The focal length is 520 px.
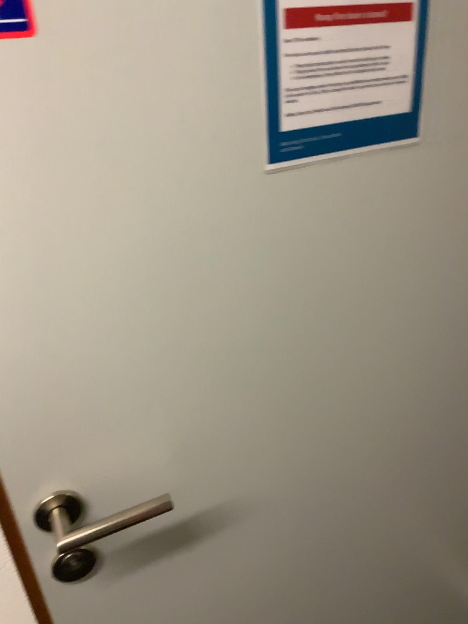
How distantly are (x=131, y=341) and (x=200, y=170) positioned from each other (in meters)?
0.19

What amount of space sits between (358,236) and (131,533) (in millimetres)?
461

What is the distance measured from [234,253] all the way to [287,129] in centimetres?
14

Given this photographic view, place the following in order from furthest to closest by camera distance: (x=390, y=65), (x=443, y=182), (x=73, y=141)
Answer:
1. (x=443, y=182)
2. (x=390, y=65)
3. (x=73, y=141)

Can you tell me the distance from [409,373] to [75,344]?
19.5 inches

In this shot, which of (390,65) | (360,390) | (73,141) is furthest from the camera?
(360,390)

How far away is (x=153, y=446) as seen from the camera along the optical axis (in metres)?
0.61

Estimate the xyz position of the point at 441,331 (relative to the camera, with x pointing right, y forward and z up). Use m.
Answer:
(0.31, 0.77, -0.04)

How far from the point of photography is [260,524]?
0.75 meters

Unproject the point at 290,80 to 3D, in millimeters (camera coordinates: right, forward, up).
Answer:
(57, 520, 226)

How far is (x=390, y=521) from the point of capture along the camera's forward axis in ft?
2.97

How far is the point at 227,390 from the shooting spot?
2.06 feet

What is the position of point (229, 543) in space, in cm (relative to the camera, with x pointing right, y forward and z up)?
(-1, 74, -34)

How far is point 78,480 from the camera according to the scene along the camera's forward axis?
58 cm

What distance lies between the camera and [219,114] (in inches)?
19.6

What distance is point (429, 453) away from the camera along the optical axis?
34.7 inches

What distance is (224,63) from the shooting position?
0.48m

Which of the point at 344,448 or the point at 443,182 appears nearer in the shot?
the point at 443,182

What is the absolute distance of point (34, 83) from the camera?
0.42 m

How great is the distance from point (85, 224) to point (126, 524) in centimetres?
38

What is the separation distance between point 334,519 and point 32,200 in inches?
26.2

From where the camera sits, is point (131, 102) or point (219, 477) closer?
point (131, 102)

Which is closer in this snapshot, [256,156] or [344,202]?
[256,156]
